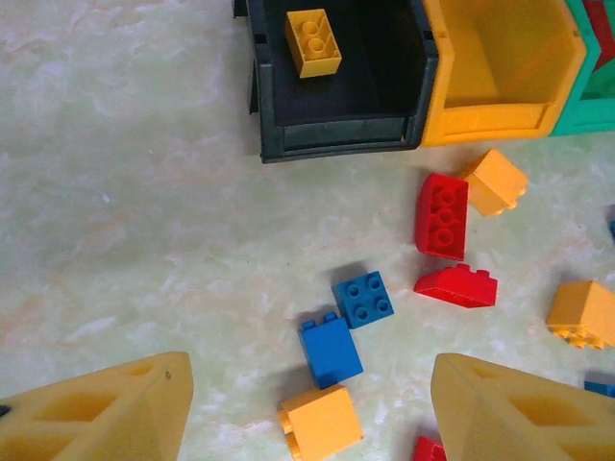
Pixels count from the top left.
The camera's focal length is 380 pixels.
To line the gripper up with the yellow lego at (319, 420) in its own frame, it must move 5.3 inches down.
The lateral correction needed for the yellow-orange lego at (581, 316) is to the right.
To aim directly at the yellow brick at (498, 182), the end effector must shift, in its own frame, down.
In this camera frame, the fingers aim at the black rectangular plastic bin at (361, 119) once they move up.
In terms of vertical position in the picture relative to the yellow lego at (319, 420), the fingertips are further up.
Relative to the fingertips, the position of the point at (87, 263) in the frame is higher.
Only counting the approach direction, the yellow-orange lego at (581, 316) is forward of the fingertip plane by 5.7 inches.
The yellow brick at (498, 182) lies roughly 9.9 inches from the fingertips.
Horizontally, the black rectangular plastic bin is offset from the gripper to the right.
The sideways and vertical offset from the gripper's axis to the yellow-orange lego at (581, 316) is 7.8 inches right and 4.6 inches down.
